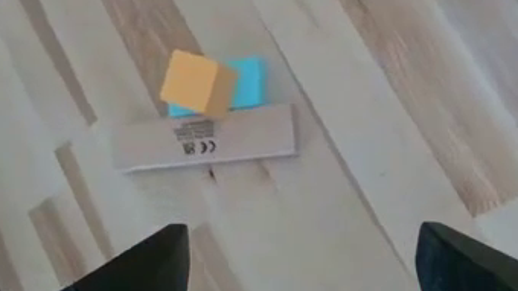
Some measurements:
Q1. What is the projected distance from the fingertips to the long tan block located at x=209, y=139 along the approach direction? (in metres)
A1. About 0.192 metres along the axis.

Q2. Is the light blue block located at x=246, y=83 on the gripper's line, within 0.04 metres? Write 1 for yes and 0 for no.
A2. 1

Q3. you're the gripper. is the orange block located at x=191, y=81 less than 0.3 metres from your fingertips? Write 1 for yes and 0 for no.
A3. 1

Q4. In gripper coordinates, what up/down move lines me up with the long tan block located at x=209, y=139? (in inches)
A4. Go 1.5 inches down.

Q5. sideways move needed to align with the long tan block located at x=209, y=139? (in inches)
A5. Just about 1.6 inches to the left.

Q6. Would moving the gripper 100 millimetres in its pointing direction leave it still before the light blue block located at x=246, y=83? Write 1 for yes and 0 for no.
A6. 1

